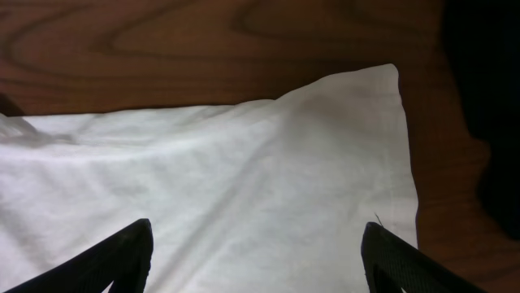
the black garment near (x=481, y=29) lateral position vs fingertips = 167mm right
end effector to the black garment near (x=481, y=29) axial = 144mm
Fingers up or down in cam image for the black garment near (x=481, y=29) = Up
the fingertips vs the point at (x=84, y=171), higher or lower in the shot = Lower
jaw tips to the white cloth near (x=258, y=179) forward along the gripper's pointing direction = 120mm
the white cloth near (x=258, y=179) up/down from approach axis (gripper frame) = 48mm down
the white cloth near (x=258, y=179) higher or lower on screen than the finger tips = Higher
